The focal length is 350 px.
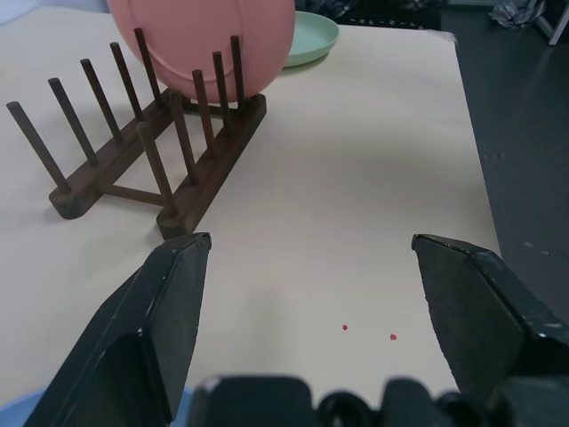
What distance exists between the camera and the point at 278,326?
0.207 metres

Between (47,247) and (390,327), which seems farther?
(47,247)

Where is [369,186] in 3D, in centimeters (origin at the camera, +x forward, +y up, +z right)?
(29.1, 2.4, 7.0)

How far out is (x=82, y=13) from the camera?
612 mm

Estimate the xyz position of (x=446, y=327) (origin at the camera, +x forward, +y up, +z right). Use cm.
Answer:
(8.4, -2.7, 3.9)

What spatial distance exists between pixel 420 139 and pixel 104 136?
12.29 inches

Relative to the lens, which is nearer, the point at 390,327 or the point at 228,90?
the point at 390,327

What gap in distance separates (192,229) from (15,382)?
0.131m

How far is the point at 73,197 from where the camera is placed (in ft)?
0.853

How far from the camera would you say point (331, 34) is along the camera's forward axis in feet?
1.631

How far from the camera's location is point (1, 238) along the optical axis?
259mm

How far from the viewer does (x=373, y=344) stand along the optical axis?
0.650 feet

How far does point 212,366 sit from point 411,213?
17.9 cm

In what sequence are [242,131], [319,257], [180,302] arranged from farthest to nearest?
[242,131] > [319,257] > [180,302]

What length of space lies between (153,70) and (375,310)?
28.6cm

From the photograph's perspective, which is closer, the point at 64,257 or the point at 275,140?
the point at 64,257

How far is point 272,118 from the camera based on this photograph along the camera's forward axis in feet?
1.200

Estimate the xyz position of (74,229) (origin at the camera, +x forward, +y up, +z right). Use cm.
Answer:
(26.2, -1.1, -15.9)

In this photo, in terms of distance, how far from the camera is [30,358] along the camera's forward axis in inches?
7.68

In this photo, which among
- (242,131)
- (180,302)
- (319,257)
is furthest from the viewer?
(242,131)

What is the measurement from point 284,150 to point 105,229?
0.166m

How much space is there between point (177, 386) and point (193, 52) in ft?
0.998

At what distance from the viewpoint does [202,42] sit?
301 mm
